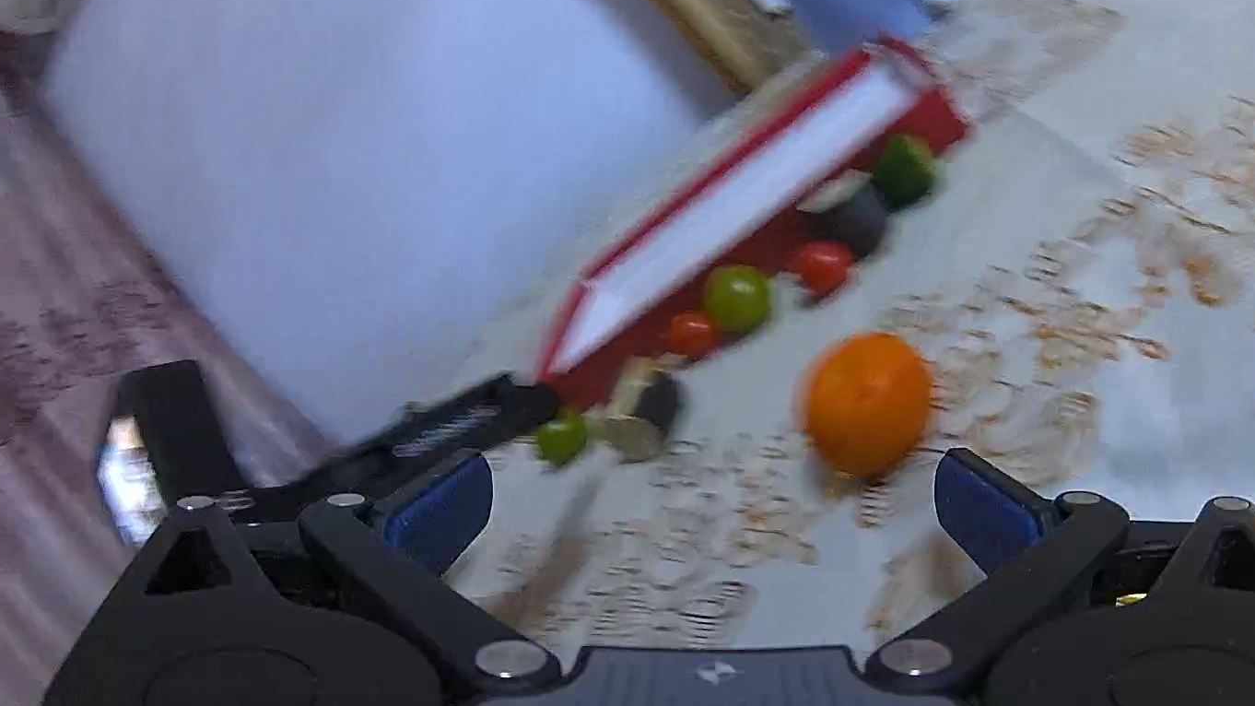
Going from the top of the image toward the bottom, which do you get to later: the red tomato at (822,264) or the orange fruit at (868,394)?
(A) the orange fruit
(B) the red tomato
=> A
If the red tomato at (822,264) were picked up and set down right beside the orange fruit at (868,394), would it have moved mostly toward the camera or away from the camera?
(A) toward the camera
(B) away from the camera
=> A
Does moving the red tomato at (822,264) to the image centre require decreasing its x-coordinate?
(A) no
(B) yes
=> B
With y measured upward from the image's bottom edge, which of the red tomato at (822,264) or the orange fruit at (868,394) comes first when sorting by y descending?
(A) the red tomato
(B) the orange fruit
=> A
